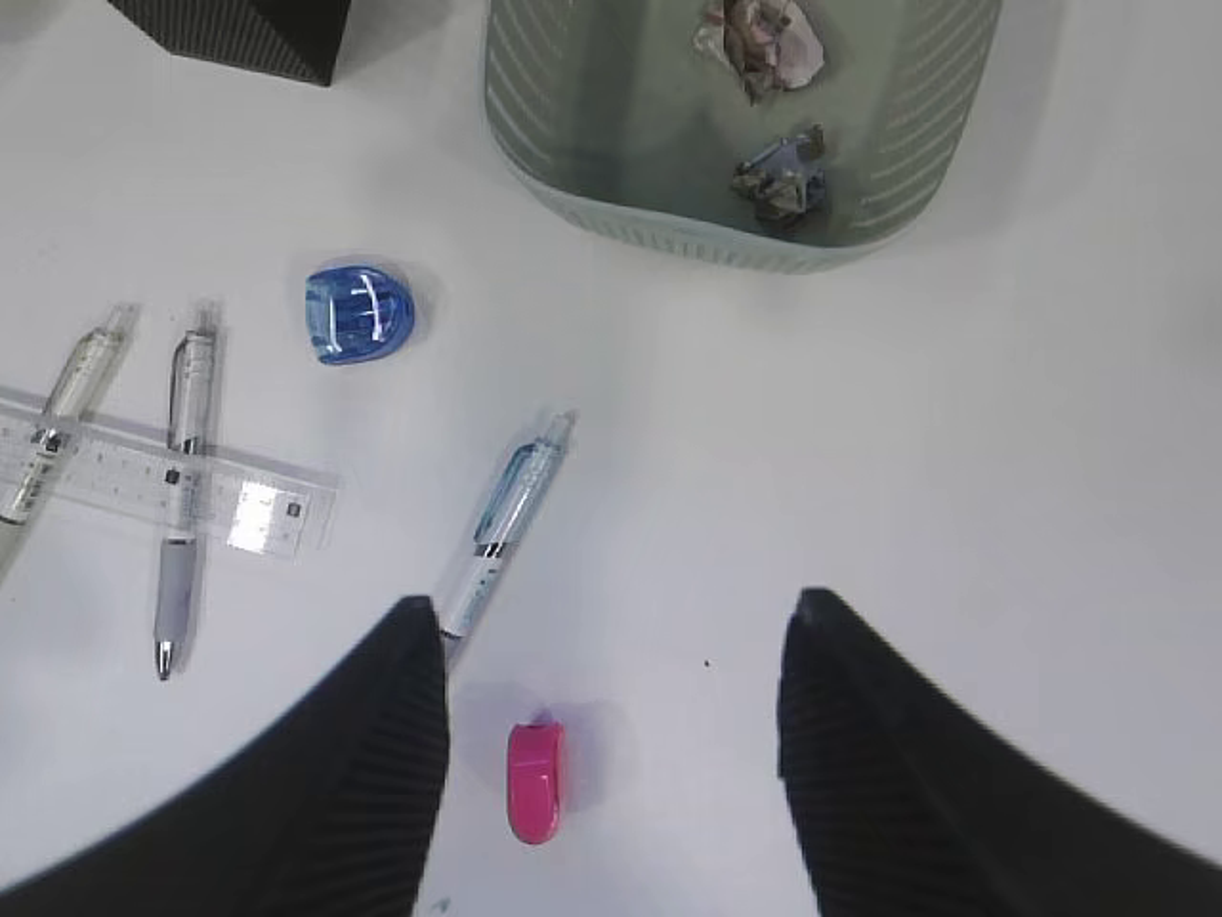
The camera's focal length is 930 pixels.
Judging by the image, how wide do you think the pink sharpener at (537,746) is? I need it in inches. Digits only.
0.8

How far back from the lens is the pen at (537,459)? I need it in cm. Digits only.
36.9

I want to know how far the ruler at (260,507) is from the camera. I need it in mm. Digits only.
380

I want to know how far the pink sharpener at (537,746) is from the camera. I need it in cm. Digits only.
34.4

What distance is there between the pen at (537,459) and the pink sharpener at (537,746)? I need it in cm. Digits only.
10.7

